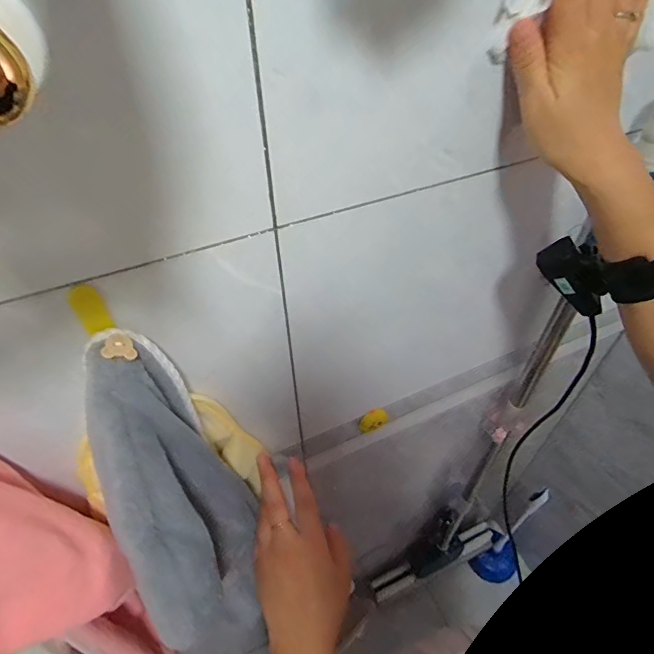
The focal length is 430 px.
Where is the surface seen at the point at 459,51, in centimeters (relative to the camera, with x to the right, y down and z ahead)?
(8.4, -17.4, 27.0)

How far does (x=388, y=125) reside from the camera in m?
0.28

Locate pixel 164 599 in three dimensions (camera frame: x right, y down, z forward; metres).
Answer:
(-0.105, 0.176, 0.276)

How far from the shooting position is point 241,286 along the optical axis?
1.056 ft

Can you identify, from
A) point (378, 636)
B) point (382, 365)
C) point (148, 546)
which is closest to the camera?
point (148, 546)

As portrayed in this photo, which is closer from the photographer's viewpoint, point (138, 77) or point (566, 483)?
point (138, 77)

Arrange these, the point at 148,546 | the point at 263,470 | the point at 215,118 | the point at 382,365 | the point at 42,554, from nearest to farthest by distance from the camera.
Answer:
1. the point at 215,118
2. the point at 148,546
3. the point at 42,554
4. the point at 263,470
5. the point at 382,365

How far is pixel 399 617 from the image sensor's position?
102.3 cm

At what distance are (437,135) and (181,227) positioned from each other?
0.618 ft

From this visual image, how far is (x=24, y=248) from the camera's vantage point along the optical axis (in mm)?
233

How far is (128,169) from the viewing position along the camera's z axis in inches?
9.05

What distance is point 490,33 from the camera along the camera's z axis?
27.1cm

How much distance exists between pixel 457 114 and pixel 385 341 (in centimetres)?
25.6

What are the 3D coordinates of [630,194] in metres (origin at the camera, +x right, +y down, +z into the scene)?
(0.208, -0.091, 0.293)

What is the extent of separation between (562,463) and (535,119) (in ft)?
2.58

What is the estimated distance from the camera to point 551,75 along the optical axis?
276 mm

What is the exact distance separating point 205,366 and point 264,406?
0.314 feet

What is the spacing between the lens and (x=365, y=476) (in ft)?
3.29

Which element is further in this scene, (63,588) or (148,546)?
(63,588)

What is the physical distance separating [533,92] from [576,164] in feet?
0.19

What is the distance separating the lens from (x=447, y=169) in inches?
12.89

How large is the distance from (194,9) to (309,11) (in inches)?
2.30

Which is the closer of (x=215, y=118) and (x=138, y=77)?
(x=138, y=77)
